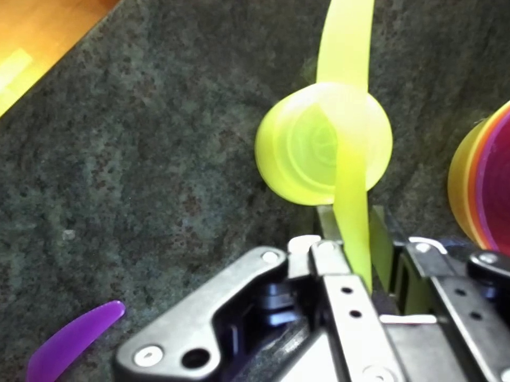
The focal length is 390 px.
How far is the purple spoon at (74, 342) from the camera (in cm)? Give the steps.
Real span ≈ 2.1 cm
Opposite edges: (61, 329), (83, 351)
Apparent span = sqrt((83 - 61)^2 + (351 - 329)^2) = 31 px
Depth = focal length * real span / apparent span = 390 * 2.1 / 31 = 26.4 cm
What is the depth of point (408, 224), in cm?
27.1
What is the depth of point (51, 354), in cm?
26.0
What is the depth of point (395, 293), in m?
0.139
